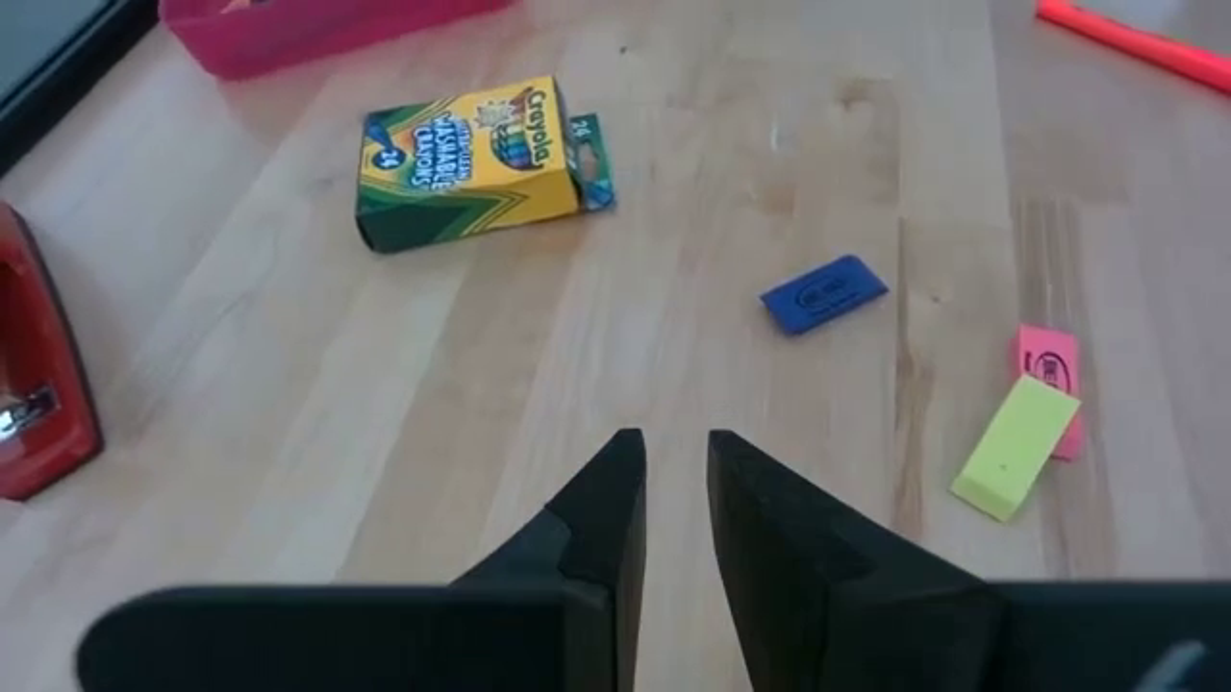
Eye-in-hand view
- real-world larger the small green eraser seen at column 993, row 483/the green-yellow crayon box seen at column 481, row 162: green-yellow crayon box
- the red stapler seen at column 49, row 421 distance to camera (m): 0.25
